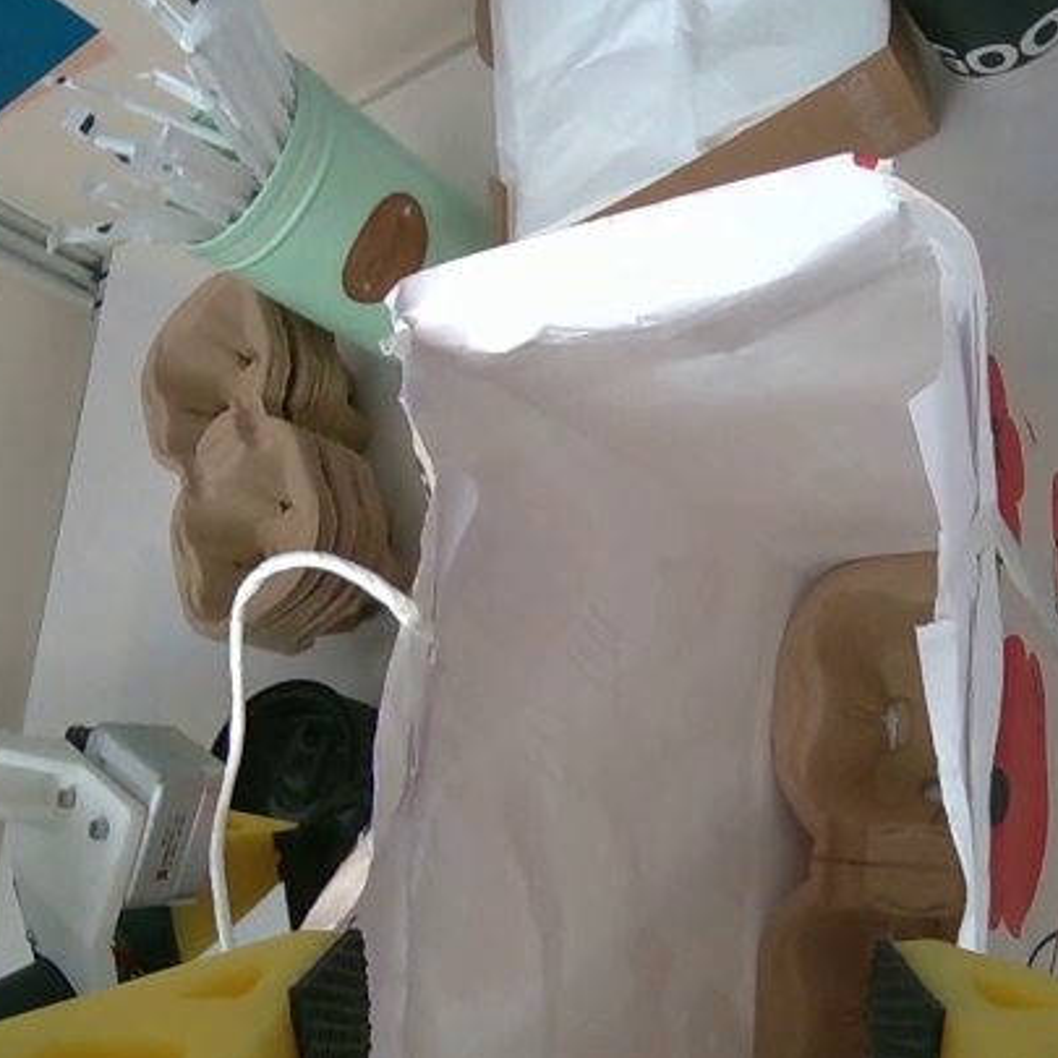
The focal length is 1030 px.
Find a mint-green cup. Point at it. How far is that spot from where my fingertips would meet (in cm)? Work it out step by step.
Where the fingertips would meet: at (618, 981), depth: about 9.4 cm
Mint-green cup: at (351, 215), depth: about 49.0 cm
Ahead = object depth - fingertip depth = 49.0 - 9.4 = 39.6 cm
Right of the fingertips: about -12.2 cm
Down from the fingertips: about -22.5 cm
Straight-line distance = sqrt(ahead^2 + right^2 + down^2) = sqrt(39.6^2 + (-12.2)^2 + (-22.5)^2) = 47.2 cm
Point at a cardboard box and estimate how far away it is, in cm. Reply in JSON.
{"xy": [873, 111], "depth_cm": 43.0}
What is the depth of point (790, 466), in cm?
28.7
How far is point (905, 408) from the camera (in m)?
0.240
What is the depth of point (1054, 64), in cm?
42.0
